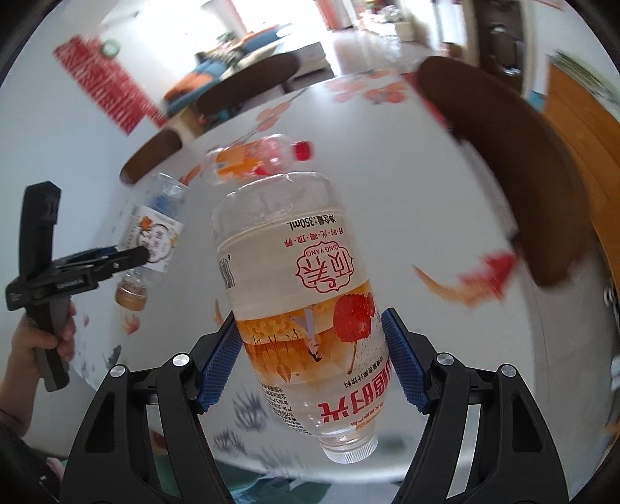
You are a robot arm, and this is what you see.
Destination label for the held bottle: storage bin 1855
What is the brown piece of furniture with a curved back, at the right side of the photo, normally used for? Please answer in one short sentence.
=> It is normally used for sitting.
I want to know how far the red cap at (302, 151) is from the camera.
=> The estimated depth of the red cap at (302, 151) from the camera is 12.3 in.
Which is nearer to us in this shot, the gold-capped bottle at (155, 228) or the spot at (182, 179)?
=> The nearer to the camera, of the gold-capped bottle at (155, 228) and the spot at (182, 179), is the gold-capped bottle at (155, 228).
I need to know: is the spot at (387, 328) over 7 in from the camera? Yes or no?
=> No.
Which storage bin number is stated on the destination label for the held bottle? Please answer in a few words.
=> Storage bin 1855
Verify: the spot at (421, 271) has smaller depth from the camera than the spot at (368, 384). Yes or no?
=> No.
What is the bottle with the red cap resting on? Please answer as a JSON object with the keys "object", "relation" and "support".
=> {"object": "bottle with the red cap", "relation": "on", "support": "white table"}
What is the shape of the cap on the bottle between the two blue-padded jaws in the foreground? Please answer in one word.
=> Round
